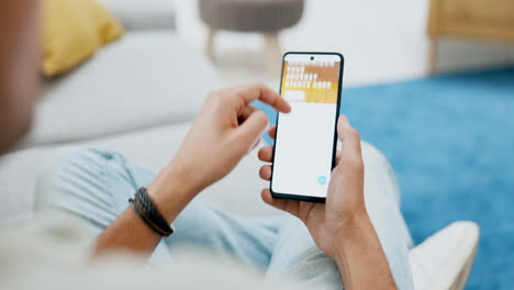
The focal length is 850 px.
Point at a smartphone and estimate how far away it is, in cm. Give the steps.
Pixel: (306, 126)
Edges: (298, 199), (316, 53)
Size in the image = √((316 − 298)² + (199 − 53)²) = 147 px
Actual size ≈ 15.3 cm
Depth = focal length × actual size ÷ size in the image = 850 × 15.3 ÷ 147 = 88.5 cm
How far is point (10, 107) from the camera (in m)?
0.479
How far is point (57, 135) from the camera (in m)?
1.251
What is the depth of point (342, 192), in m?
0.775
